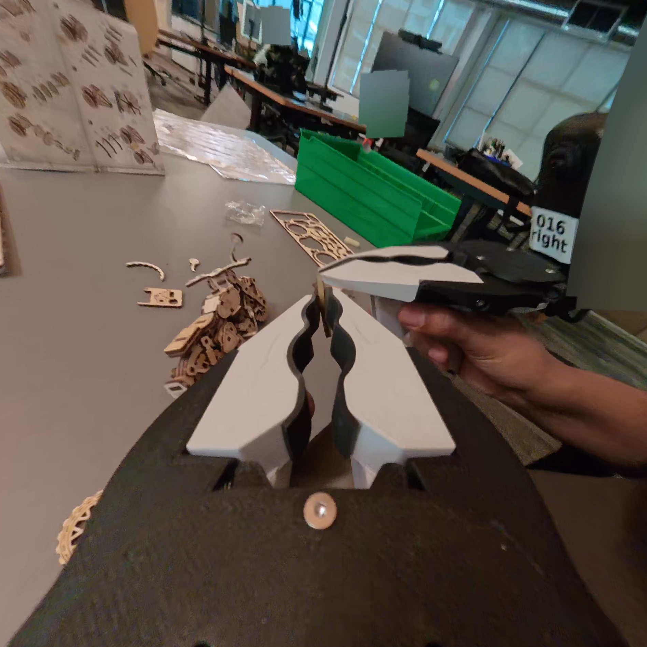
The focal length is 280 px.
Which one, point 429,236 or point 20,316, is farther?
point 429,236

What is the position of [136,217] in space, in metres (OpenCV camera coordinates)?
(-0.215, -0.121, 0.317)

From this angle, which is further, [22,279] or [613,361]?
[613,361]

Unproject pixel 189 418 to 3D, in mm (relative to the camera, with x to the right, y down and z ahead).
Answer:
(-35, 25, 71)

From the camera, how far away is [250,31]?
10.799 ft

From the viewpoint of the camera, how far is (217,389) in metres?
0.080

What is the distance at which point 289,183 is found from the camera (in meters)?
0.585

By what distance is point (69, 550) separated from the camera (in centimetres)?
12.2

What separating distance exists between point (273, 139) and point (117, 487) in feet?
13.662

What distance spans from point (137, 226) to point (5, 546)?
0.939ft

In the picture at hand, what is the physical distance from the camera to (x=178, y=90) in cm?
405.9

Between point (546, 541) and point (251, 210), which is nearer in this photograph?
point (546, 541)

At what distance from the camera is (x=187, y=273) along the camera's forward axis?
280mm

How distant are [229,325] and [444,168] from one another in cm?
166.7

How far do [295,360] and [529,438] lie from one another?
165.6 cm

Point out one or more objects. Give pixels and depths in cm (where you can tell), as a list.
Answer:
- green bin (370,197): 47.2 cm
- thin wooden gear (324,307)

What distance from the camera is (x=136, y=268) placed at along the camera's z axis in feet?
0.858

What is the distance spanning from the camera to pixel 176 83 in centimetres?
432.3
